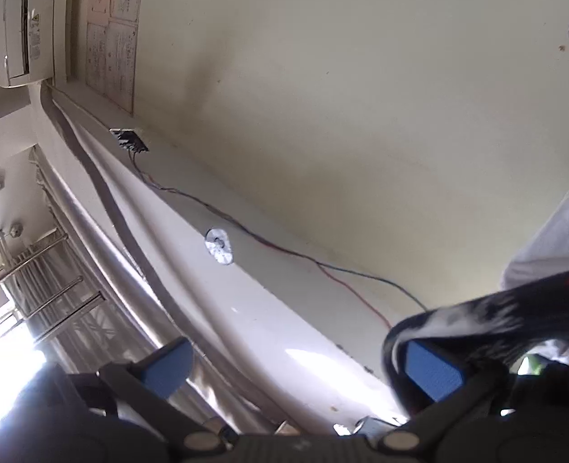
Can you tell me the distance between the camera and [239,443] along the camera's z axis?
0.056 m

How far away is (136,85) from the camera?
79.7 centimetres

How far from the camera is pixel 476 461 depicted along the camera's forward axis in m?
0.043

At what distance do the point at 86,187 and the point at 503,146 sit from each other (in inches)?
40.34

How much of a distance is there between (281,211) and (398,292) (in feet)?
0.916

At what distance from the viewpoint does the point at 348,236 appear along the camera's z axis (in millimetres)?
609

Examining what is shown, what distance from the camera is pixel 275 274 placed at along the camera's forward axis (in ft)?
2.061

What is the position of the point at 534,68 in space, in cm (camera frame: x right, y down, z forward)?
(29.1, -20.4, 28.4)

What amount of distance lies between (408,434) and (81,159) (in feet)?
3.357

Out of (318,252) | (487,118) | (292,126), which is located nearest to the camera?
(487,118)

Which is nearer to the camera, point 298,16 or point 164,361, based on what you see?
point 164,361

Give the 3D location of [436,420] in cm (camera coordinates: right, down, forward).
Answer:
(3.4, 4.2, 6.2)

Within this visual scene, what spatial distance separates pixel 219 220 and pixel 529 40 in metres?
0.620

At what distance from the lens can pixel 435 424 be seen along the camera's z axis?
60 millimetres

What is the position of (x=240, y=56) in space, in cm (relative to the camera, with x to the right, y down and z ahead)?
(-8.4, -32.4, 56.0)

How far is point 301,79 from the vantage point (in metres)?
0.515

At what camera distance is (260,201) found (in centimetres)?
71.3

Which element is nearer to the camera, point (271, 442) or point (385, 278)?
point (271, 442)

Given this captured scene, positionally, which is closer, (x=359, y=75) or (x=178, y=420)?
(x=178, y=420)

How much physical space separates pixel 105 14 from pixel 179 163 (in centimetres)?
56.5

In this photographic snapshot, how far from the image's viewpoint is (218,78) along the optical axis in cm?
61.8

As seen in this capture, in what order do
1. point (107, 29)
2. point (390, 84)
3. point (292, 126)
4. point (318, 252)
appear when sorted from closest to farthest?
point (390, 84) < point (292, 126) < point (318, 252) < point (107, 29)

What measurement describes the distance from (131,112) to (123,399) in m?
0.979
